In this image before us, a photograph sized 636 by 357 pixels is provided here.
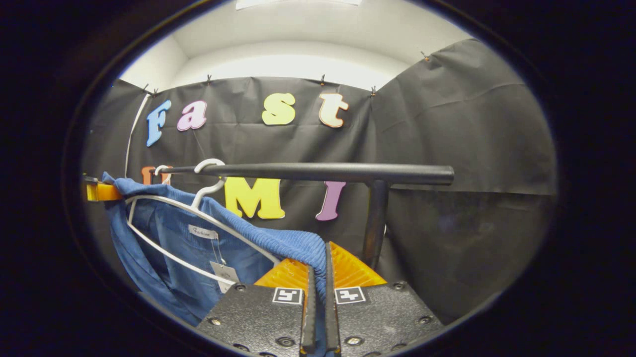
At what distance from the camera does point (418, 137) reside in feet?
2.00

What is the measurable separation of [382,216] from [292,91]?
3.315 ft

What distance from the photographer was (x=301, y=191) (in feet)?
2.89

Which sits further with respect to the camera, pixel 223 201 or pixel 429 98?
pixel 223 201

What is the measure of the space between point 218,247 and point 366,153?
98.4 centimetres

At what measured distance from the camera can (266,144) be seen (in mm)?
818

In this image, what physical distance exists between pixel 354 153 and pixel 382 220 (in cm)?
86.9

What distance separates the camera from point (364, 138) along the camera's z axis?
984mm

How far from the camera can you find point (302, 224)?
0.88 metres

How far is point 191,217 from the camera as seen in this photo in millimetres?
175

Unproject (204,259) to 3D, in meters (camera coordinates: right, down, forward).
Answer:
(-0.182, 0.139, 0.173)

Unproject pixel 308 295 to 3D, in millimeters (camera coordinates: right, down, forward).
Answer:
(-6, 73, 67)

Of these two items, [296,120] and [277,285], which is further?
[296,120]

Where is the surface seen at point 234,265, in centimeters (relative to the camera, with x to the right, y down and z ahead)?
(-12.1, 13.6, 17.3)

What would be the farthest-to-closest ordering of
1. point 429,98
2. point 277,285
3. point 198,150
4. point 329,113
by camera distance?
point 329,113, point 198,150, point 429,98, point 277,285

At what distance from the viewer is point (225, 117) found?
28.66 inches

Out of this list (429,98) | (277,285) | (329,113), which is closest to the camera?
(277,285)

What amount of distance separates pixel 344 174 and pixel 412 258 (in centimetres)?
79.6

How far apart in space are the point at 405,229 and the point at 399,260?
0.822 ft

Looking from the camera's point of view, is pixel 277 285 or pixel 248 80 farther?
pixel 248 80

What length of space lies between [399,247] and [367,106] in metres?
1.07

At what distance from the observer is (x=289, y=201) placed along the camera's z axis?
86.7 cm

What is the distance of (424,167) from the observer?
0.13m
